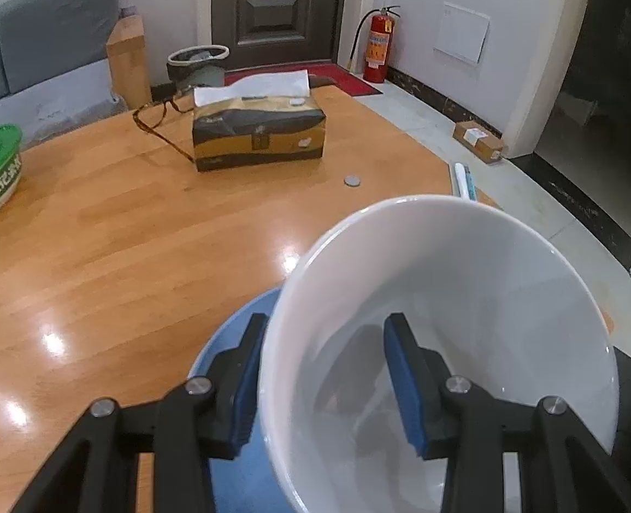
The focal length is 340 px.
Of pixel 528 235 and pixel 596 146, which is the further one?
pixel 596 146

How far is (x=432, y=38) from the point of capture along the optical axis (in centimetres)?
144.9

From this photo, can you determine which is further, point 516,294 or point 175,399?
point 516,294

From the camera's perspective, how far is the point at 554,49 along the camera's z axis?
0.946m

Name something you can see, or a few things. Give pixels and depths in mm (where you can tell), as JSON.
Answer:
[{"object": "coin", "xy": [353, 180], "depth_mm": 386}, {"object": "tissue box", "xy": [259, 131], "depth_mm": 352}, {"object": "blue plate", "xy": [232, 483], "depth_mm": 160}, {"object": "blue-white packet", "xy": [461, 180], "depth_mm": 397}, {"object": "wooden table", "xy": [111, 259], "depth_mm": 284}, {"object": "large white bowl", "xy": [450, 355]}]

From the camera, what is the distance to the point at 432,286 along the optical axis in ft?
0.457

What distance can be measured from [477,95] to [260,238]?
5.203 ft

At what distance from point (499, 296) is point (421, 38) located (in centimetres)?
192.0

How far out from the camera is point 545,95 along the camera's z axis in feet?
3.794

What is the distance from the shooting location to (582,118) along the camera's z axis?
1916 mm

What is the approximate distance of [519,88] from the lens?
1164 mm

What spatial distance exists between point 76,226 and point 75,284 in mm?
87

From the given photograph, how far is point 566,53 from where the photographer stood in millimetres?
999

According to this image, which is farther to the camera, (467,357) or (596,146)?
(596,146)

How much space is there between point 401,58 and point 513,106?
31.74 inches

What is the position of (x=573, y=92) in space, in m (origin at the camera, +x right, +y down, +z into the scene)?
(2.078, -1.288, 1.846)

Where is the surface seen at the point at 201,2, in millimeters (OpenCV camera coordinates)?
(-581, -1231, 1222)

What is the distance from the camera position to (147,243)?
302 mm
